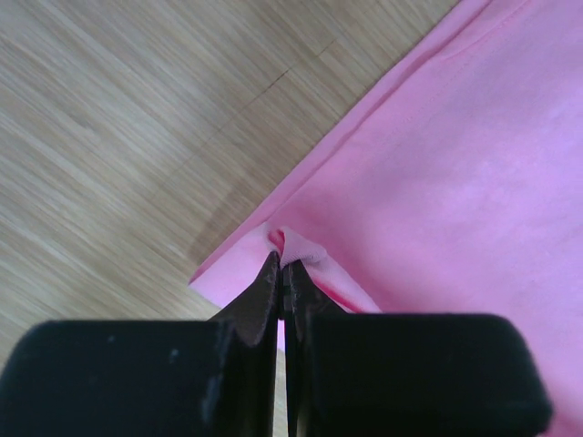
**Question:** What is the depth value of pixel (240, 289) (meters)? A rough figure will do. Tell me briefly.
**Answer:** In camera coordinates, pixel (240, 289) has a depth of 0.22 meters.

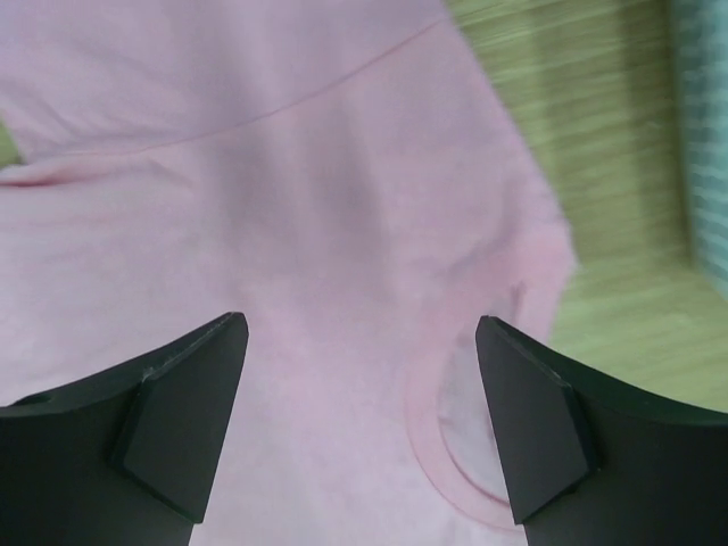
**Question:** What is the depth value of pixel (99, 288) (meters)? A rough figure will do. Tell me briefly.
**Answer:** In camera coordinates, pixel (99, 288) has a depth of 0.23 meters.

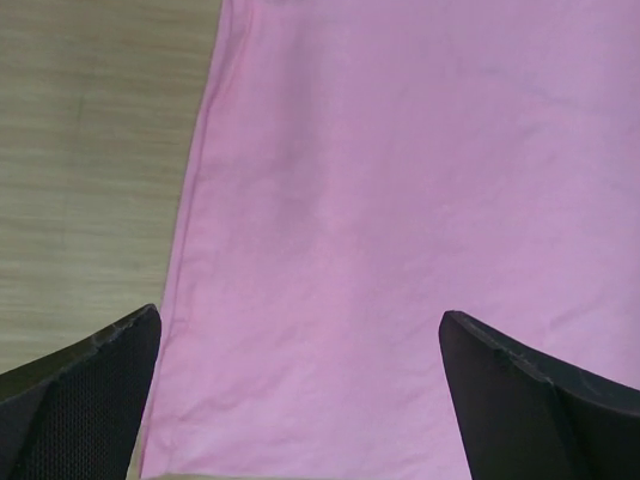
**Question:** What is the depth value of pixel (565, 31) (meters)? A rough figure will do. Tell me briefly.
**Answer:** In camera coordinates, pixel (565, 31) has a depth of 0.35 meters.

